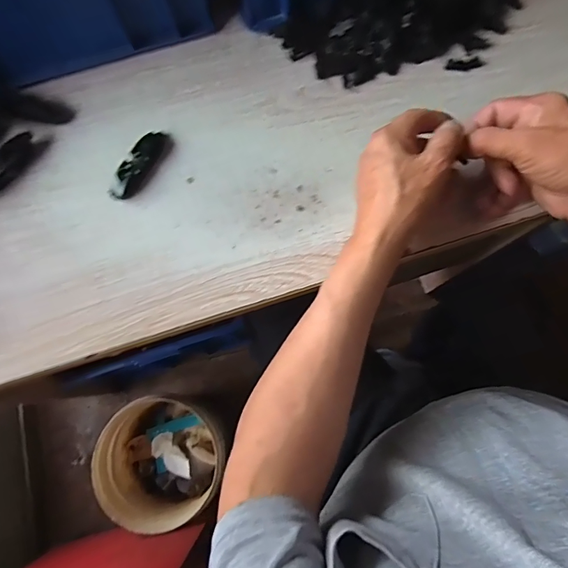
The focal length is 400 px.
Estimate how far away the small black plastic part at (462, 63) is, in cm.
41.5
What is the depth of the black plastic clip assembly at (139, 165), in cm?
39.7
